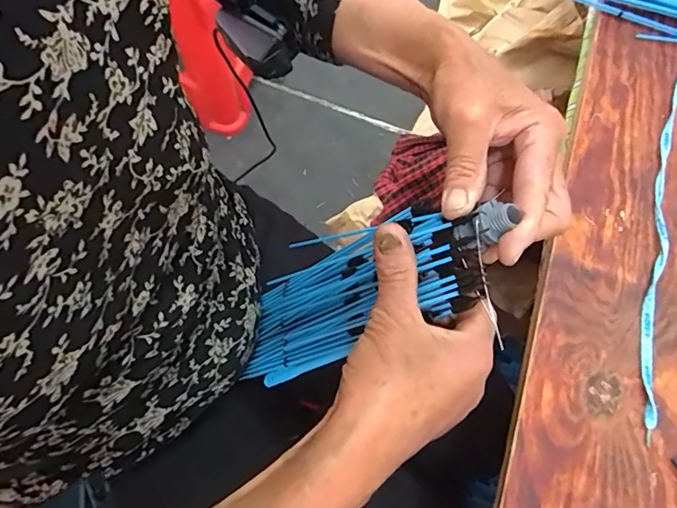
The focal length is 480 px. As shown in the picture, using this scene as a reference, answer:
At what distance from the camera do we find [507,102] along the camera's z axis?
0.27 metres

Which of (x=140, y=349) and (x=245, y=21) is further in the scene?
(x=245, y=21)

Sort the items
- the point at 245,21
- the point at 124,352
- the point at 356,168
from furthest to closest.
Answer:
the point at 356,168 → the point at 245,21 → the point at 124,352

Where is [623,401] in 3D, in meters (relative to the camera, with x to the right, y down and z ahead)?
(0.209, 0.107, 0.332)

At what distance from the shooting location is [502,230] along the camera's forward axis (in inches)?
9.54

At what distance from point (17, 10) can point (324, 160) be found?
1.11 meters

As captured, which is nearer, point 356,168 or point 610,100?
point 610,100

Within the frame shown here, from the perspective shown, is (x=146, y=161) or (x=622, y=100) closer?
(x=146, y=161)

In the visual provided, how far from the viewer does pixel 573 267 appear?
14.31 inches

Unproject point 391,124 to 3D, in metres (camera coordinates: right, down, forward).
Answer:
(0.151, -0.356, 1.300)

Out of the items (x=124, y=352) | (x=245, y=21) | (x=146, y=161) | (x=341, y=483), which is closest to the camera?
(x=341, y=483)

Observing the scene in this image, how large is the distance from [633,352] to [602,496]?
4.14 inches

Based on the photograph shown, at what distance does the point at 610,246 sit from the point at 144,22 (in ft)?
1.18

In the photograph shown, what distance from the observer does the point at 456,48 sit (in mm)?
282

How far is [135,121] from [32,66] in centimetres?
6.3

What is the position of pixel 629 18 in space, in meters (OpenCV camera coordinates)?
(0.310, -0.251, 0.471)

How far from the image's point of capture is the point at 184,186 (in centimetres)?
30.9

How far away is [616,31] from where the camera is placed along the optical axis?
18.08 inches

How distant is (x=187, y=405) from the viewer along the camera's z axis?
42.6 centimetres

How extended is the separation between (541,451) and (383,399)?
164mm

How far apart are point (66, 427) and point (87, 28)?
0.847ft

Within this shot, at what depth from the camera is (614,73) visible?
439 mm

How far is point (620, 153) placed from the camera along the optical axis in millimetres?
409
